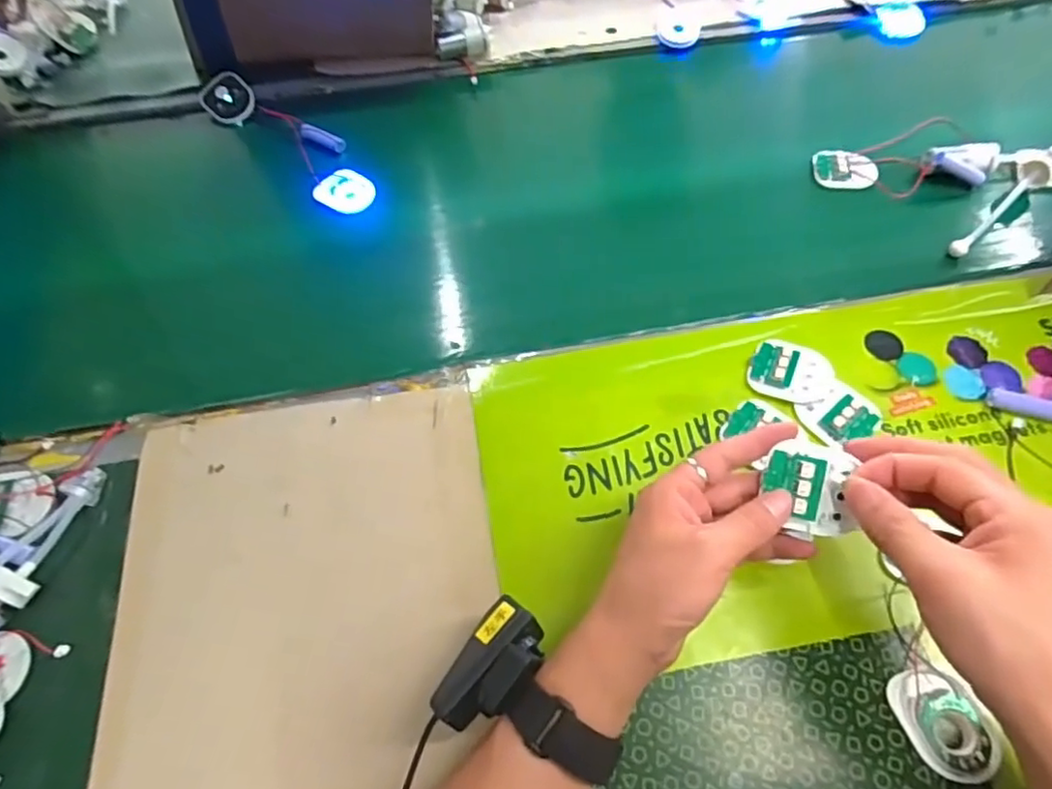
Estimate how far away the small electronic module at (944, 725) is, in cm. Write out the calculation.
Endpoints: (905, 669), (983, 783)
Real size ~ 7.6 cm
Size in the image = sqrt((983 - 905)**2 + (783 - 669)**2) = 138 px
Focal length ~ 620 px
Depth = focal length * real size / size in the image = 620 * 7.6 / 138 = 34.1 cm
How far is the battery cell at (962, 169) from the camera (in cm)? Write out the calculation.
Endpoints: (933, 155), (985, 181)
Real size ~ 5.4 cm
Size in the image = sqrt((985 - 933)**2 + (181 - 155)**2) = 58 px
Depth = focal length * real size / size in the image = 620 * 5.4 / 58 = 57.7 cm
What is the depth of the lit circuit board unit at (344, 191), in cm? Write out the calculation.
Endpoints: (311, 192), (376, 192)
Real size ~ 6.2 cm
Size in the image = 376 - 311 = 65 px
Depth = focal length * real size / size in the image = 620 * 6.2 / 65 = 59.1 cm
